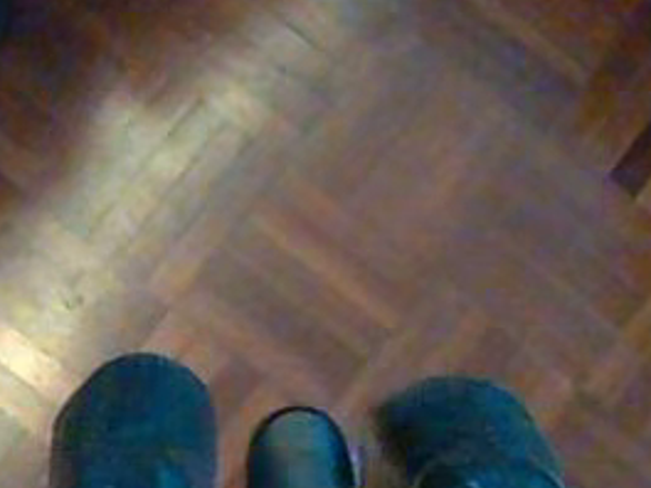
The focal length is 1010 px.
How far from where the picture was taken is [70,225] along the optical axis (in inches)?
25.25

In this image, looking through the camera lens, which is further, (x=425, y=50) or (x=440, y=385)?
(x=425, y=50)

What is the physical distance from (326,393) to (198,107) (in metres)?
0.205

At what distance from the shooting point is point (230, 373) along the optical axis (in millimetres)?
641

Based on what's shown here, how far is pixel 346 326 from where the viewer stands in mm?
653

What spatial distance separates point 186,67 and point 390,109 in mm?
138

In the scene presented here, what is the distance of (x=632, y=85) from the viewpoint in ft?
2.298

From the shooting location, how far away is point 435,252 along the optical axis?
0.667 m

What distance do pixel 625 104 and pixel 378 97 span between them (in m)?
0.163

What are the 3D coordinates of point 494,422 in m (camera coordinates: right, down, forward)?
(0.014, 0.015, 0.086)

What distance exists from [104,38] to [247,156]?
12.3 cm

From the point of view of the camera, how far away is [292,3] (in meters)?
0.683

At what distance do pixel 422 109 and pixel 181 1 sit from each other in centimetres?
17.5

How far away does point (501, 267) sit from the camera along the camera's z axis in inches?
26.43

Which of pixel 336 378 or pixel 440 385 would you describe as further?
pixel 336 378

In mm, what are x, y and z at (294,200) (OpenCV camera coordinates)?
(-22, -27, 663)

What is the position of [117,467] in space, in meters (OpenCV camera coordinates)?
(-0.016, 0.017, 0.074)

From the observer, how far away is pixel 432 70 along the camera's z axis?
687 millimetres

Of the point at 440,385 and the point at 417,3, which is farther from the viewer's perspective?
the point at 417,3

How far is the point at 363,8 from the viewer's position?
0.688m

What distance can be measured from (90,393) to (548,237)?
1.996 feet
